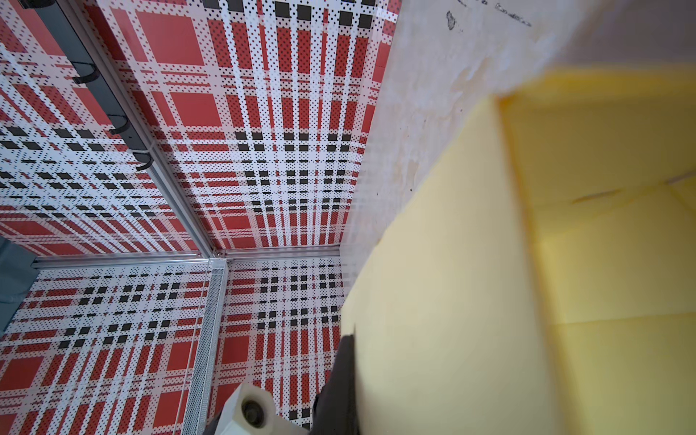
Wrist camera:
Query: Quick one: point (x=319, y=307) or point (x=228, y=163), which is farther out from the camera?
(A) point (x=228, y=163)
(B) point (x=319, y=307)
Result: (B) point (x=319, y=307)
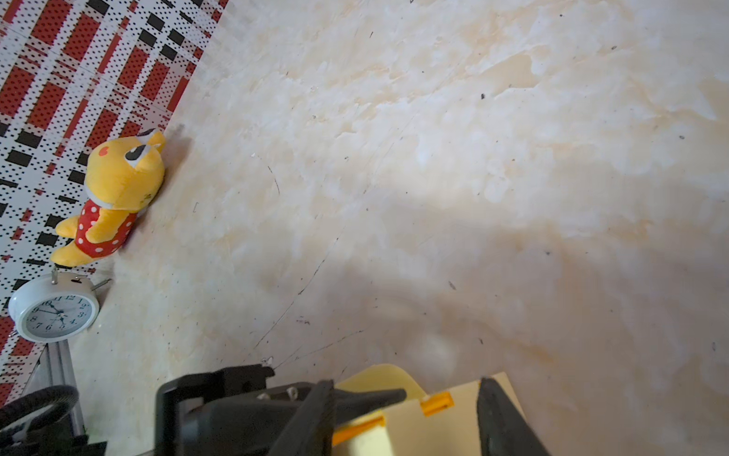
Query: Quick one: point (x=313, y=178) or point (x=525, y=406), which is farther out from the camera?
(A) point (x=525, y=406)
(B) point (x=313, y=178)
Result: (B) point (x=313, y=178)
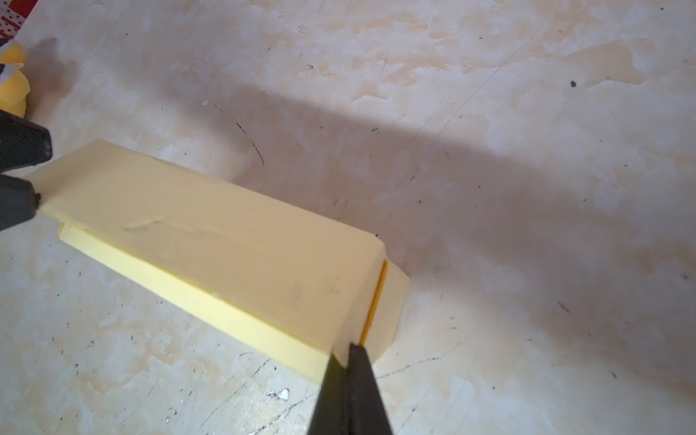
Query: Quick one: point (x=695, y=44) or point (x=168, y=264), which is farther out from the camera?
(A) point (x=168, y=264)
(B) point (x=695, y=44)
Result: (B) point (x=695, y=44)
